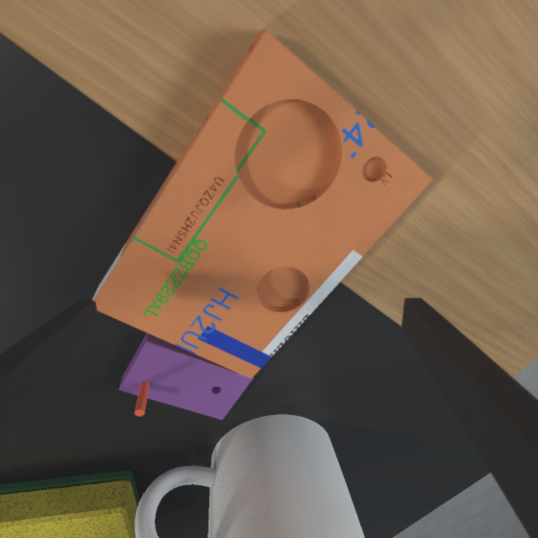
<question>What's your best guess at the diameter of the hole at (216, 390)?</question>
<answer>0.6 centimetres</answer>
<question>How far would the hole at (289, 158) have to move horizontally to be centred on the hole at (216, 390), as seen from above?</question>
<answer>13.2 centimetres</answer>
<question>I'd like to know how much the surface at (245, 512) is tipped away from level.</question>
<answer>88 degrees</answer>
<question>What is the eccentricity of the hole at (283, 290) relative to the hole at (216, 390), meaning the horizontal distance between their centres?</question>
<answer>7.6 centimetres</answer>
